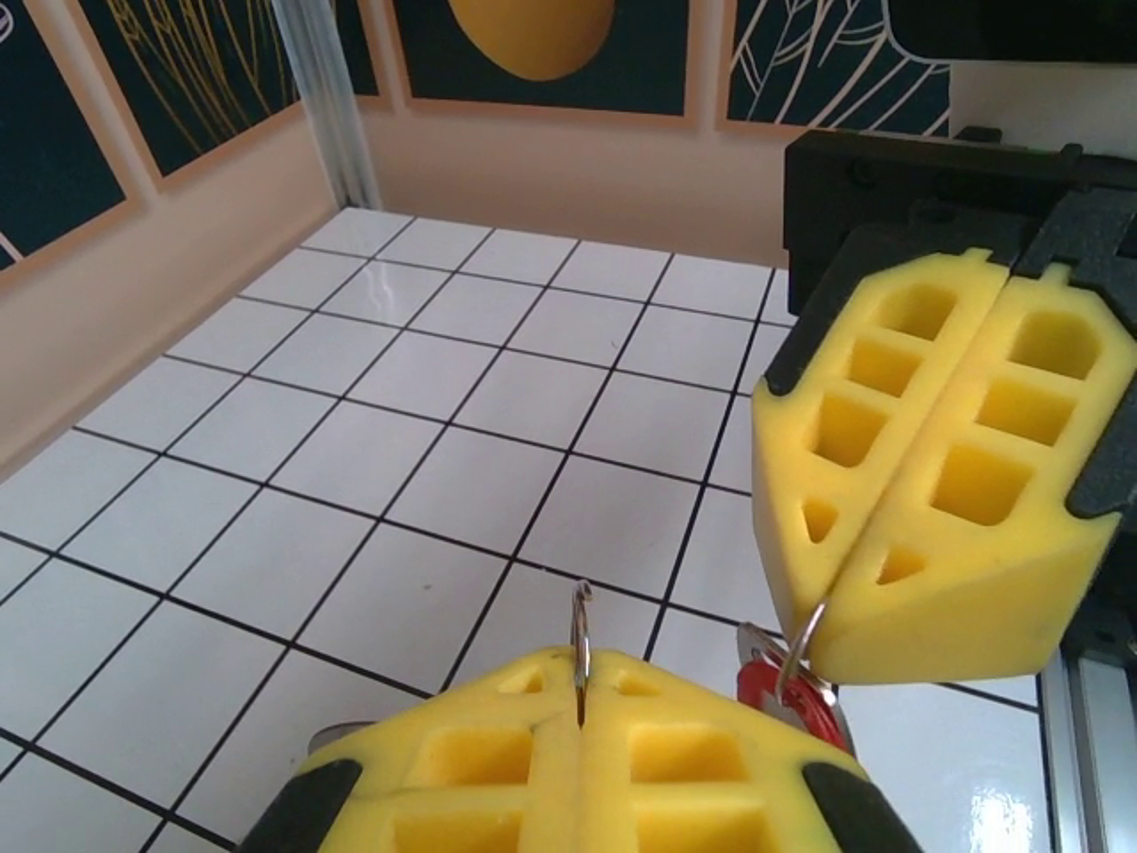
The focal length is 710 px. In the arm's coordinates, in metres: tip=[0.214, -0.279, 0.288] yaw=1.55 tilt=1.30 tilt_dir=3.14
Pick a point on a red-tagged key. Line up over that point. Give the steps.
Red-tagged key: at (782, 685)
Where the gripper would land: below the image
Offset right in the image ≈ 0.029 m
Offset up in the image ≈ 0.003 m
Image right, in the arm's axes = (cos(yaw), sin(yaw)) = (cos(1.55), sin(1.55)) = (0.021, 1.000)
Image up, in the arm's axes = (-sin(yaw), cos(yaw)) = (-1.000, 0.021)
Move = offset right * image right + offset up * image up = 0.029 * (0.021, 1.000) + 0.003 * (-1.000, 0.021) = (-0.002, 0.029) m
Target = tip + move = (0.214, -0.279) + (-0.002, 0.029) = (0.212, -0.250) m
Length of the move = sqrt((-0.002)^2 + 0.029^2) = 0.029 m
Lined up before the move (within 0.02 m)? 0.029 >= 0.02, so no
